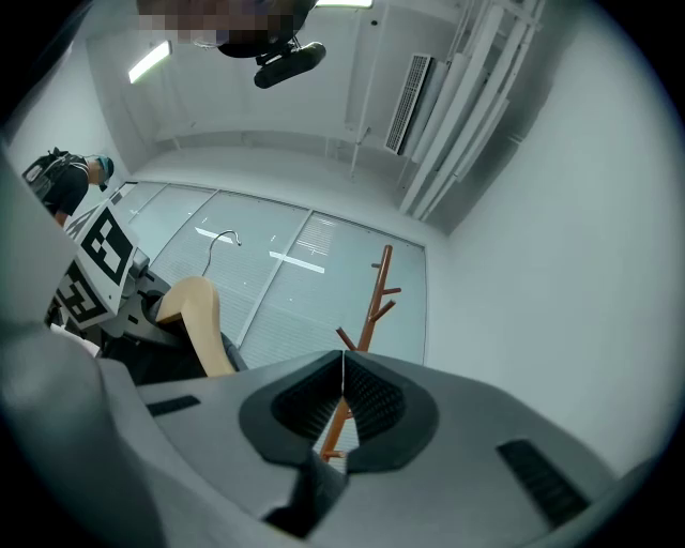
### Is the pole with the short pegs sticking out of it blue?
No, it's reddish-brown.

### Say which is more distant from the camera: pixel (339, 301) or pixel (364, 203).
pixel (364, 203)

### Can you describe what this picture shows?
A fisheye view from a gripper in a white room, with people, pale wall panels, black-and-white square markers, ceiling lights and pipes.

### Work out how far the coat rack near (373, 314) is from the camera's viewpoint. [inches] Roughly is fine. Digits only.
15

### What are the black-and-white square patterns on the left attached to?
White panels

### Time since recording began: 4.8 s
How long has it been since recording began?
It has been 4.8 seconds since recording began.

